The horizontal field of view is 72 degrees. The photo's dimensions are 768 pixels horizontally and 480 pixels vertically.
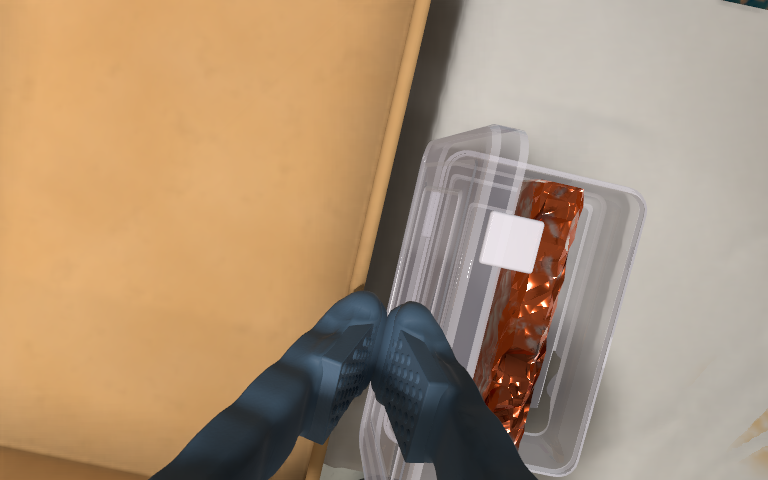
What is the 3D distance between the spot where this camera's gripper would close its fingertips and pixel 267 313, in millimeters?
143

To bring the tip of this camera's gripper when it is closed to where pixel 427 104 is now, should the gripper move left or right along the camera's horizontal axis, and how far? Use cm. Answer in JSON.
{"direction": "right", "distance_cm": 2.6}

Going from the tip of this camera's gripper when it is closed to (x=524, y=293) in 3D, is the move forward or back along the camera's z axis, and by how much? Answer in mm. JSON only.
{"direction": "forward", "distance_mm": 87}

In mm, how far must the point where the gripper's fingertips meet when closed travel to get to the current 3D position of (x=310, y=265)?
132

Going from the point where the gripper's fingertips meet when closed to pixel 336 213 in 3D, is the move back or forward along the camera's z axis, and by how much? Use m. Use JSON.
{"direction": "forward", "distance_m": 0.122}

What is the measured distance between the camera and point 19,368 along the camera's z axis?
30.2 centimetres

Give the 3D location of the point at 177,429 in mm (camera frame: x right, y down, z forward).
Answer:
(-120, 110, 307)

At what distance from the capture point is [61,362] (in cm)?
30.2

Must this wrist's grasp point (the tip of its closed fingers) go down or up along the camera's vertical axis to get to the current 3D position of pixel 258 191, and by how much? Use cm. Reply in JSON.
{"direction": "up", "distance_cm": 5.9}

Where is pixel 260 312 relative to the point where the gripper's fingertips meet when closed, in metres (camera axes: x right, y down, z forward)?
(-0.069, 0.009, 0.127)

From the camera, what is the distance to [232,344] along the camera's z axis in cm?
30.3

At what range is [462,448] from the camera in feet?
0.39

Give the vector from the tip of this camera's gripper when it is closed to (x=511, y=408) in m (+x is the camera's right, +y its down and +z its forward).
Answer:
(0.067, 0.054, 0.096)

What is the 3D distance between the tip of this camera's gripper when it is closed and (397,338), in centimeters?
1.8

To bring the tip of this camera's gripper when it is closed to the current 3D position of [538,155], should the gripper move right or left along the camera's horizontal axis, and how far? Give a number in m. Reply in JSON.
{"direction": "right", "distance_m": 0.089}

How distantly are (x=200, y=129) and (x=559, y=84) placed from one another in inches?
7.90

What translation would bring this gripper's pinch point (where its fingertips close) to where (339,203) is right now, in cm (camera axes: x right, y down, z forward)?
(-2.3, -5.3, 12.2)

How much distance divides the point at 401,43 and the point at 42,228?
22.3cm

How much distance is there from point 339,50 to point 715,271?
0.821 feet

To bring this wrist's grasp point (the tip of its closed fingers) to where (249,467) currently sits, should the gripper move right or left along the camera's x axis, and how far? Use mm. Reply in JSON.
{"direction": "left", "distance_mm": 24}
